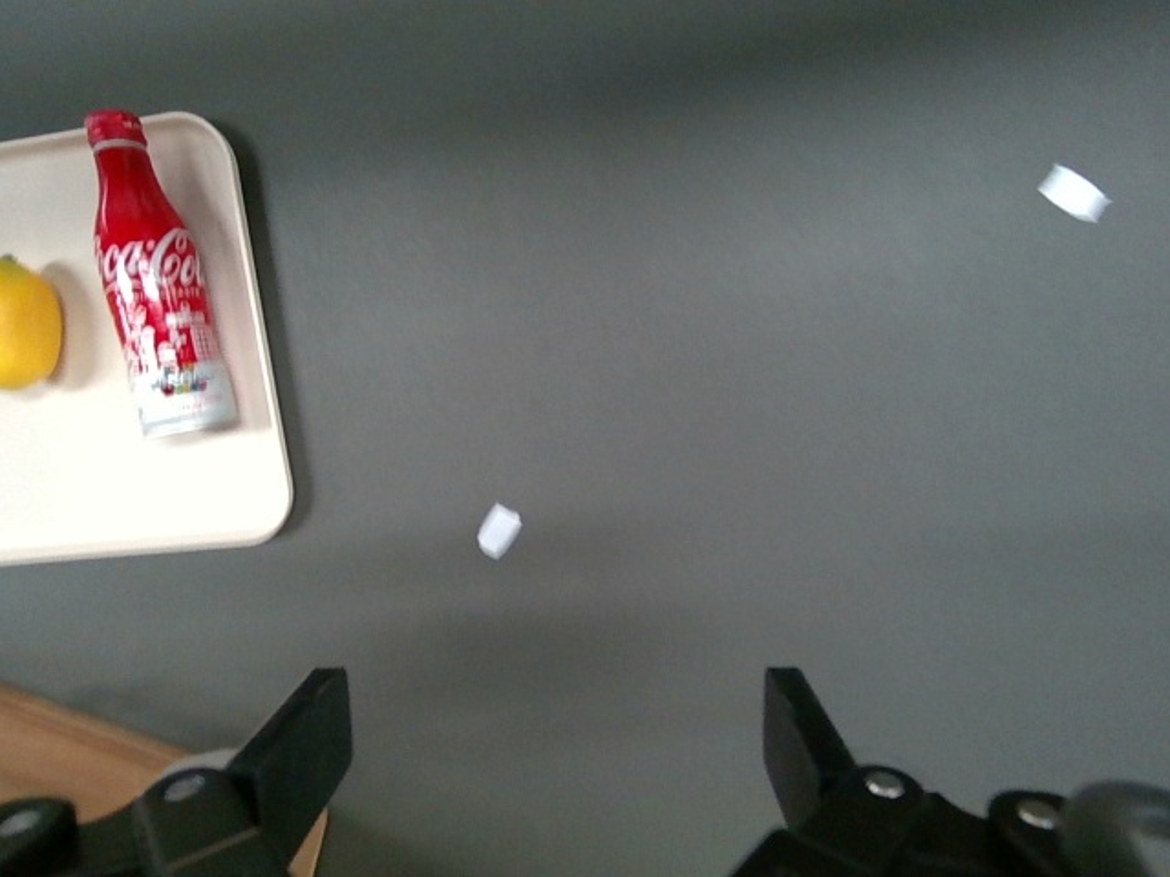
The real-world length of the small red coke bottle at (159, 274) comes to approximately 189 mm.
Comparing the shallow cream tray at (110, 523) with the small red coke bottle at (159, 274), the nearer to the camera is the small red coke bottle.
